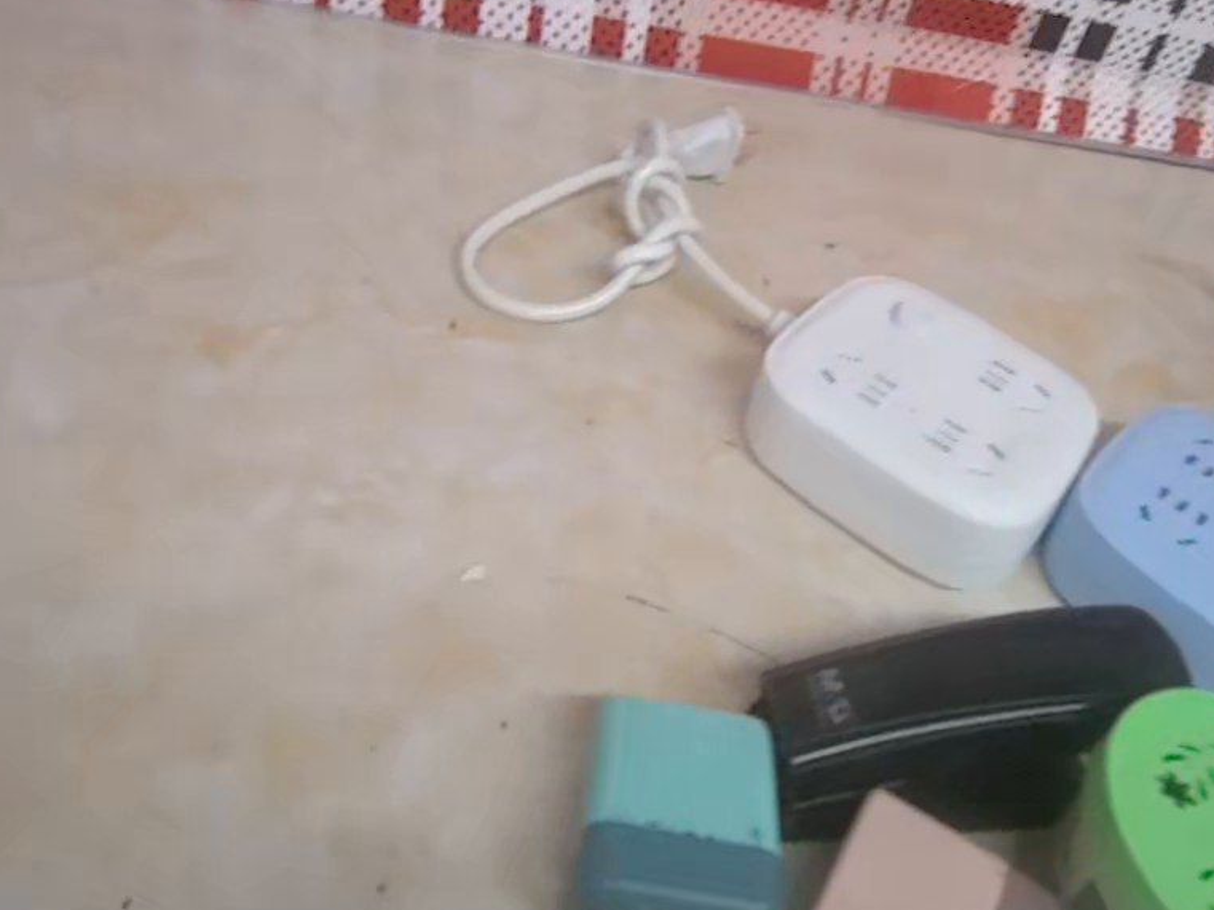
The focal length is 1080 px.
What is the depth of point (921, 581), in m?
0.324
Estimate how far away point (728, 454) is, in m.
0.346
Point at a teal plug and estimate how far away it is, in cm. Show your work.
Pixel: (681, 851)
Opposite edges: (581, 849), (784, 879)
Size in the image = sqrt((784 - 581)**2 + (879 - 849)**2) = 205 px
Real size ~ 4.1 cm
Depth = focal length * real size / size in the image = 1080 * 4.1 / 205 = 21.6 cm
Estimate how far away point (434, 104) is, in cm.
47.0
